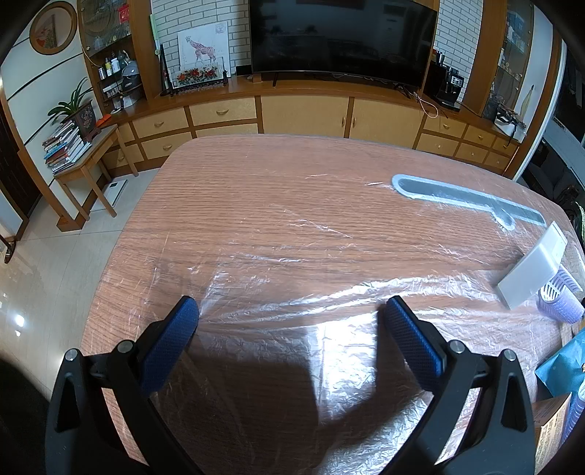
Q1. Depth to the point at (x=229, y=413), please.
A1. 87 millimetres

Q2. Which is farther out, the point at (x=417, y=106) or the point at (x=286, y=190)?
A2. the point at (x=417, y=106)

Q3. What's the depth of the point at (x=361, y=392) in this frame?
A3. 93 millimetres

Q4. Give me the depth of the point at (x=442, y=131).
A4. 1283 millimetres

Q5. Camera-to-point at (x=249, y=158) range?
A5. 201 millimetres

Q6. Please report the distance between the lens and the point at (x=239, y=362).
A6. 103 millimetres

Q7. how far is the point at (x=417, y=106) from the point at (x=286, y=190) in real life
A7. 1552 millimetres

